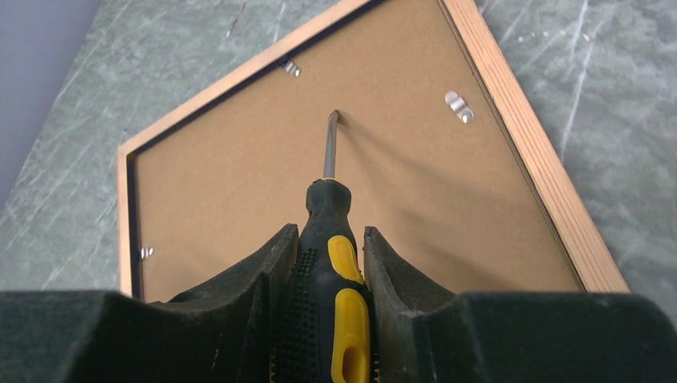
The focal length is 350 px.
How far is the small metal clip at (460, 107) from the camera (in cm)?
22.7
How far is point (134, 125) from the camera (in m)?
0.369
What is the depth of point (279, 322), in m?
0.106
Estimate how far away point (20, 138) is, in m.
0.475
